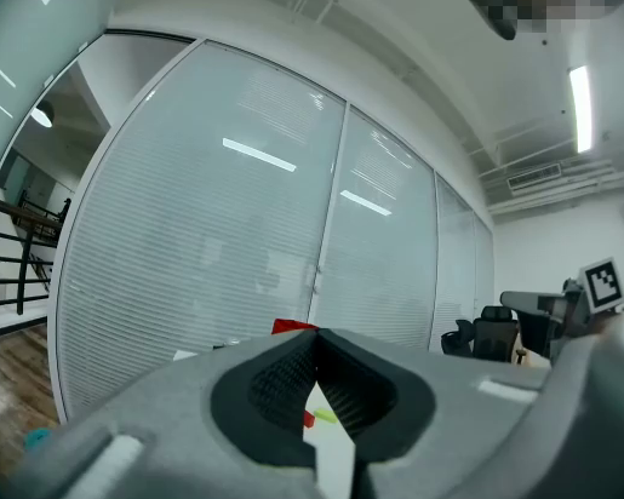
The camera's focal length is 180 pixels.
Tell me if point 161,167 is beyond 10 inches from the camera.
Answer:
yes
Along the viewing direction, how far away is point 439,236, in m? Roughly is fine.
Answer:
1.40
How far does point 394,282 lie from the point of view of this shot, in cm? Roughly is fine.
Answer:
108
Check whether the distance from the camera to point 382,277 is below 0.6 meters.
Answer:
no
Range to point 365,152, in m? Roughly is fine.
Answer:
1.09
